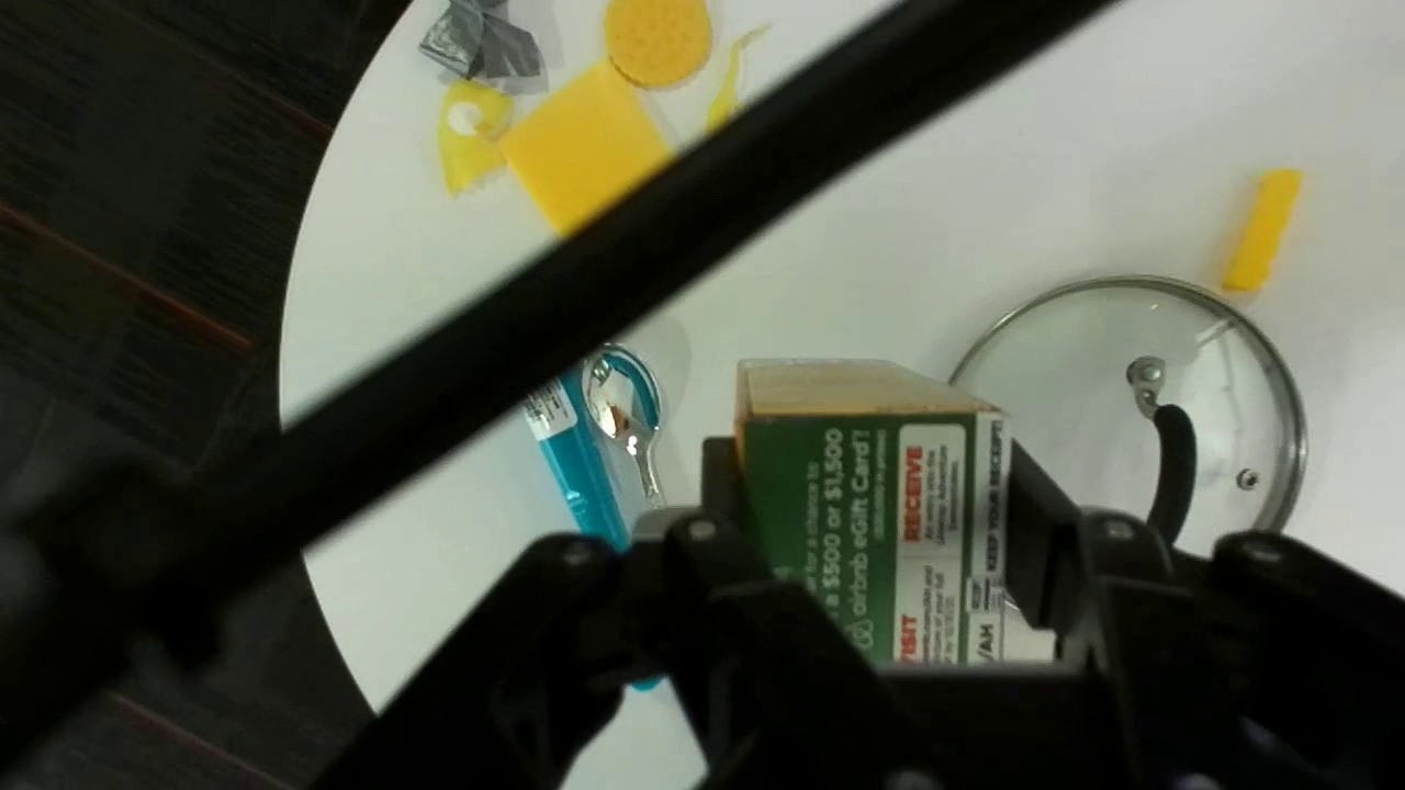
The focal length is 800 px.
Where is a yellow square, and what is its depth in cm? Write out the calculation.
Position in the image: (583, 149)
Edge pixels: (527, 188), (643, 107)
Span in the image = sqrt((643 - 527)^2 + (188 - 107)^2) = 141 px
Physical span ≈ 6.5 cm
Depth = focal length * physical span / span in the image = 800 * 6.5 / 141 = 36.9 cm
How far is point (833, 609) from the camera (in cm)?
15.1
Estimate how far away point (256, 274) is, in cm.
112.4
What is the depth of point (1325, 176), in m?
0.354
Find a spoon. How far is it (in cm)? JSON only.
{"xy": [621, 387], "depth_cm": 37.0}
